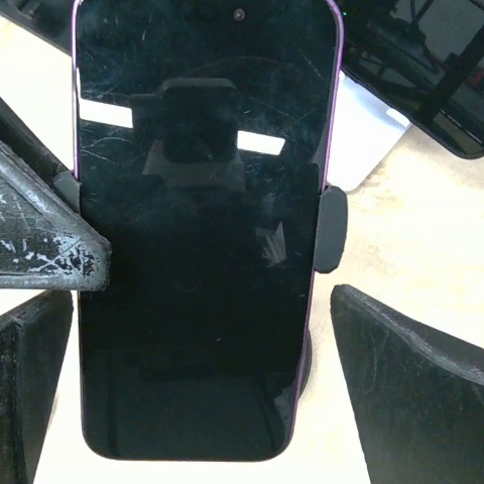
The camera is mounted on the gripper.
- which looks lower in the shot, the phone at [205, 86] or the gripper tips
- the gripper tips
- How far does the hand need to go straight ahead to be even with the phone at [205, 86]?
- 2.4 centimetres
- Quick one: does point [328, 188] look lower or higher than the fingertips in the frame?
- higher
